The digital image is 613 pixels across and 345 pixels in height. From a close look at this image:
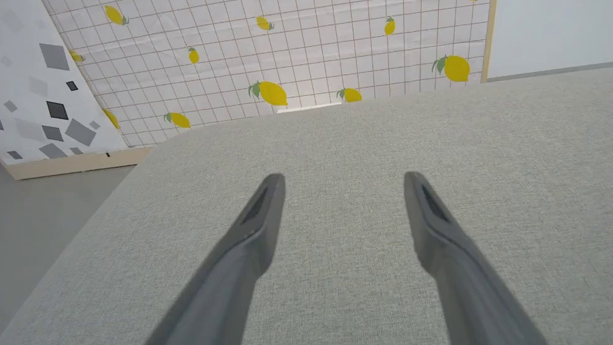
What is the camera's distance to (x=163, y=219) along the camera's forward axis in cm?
32.3

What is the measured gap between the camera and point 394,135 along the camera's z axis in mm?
347

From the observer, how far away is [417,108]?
1.306ft

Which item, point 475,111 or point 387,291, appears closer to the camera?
point 387,291

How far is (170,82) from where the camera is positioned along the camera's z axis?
946mm

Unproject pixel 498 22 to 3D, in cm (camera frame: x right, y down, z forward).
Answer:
(63.1, -49.7, 92.0)

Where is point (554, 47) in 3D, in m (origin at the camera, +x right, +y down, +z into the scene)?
(0.869, -0.441, 0.958)

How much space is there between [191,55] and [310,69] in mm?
345

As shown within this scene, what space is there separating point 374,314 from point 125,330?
18.4cm

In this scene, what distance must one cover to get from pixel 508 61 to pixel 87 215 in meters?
1.493

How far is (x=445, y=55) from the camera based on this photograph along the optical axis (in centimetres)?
84.6

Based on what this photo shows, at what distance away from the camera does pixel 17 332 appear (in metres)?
0.264

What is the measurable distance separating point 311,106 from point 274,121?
0.533 metres

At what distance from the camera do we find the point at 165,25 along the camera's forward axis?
0.847 metres

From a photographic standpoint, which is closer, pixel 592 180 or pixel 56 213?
pixel 592 180

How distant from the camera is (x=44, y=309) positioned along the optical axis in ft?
0.903

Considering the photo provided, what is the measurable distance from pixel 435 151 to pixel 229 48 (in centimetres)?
75.0

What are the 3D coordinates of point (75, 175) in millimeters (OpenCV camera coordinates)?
(-860, 12, 1178)

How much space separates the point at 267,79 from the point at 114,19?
440 millimetres

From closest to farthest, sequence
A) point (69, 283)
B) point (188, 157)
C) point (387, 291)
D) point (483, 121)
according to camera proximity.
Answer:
1. point (387, 291)
2. point (69, 283)
3. point (483, 121)
4. point (188, 157)

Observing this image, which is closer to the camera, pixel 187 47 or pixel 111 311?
pixel 111 311

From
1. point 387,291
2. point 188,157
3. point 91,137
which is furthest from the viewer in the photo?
point 91,137

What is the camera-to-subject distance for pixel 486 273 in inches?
2.52
